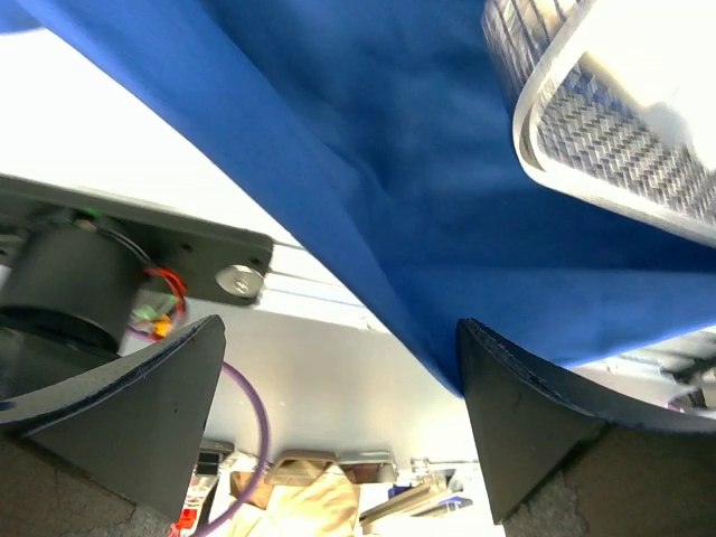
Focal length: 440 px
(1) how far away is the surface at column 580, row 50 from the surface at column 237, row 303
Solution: 0.252 m
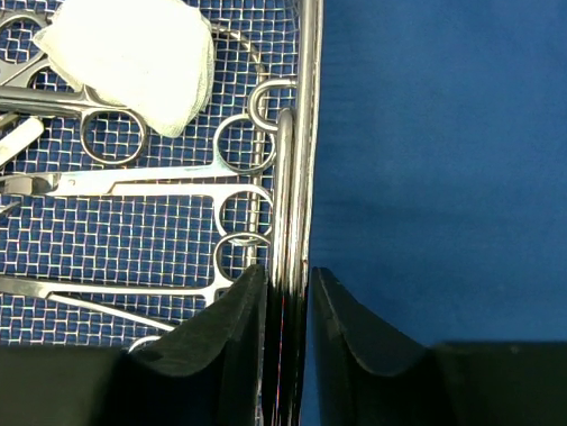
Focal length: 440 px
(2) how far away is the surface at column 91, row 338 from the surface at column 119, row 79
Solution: 0.106 m
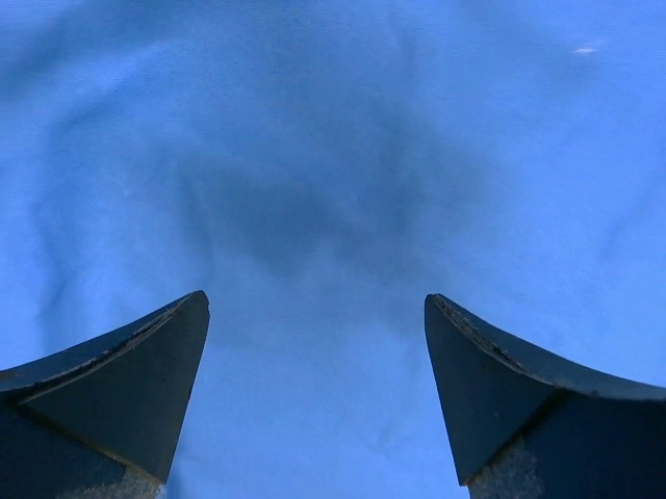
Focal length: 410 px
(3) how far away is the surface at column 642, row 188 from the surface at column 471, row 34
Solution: 0.109 m
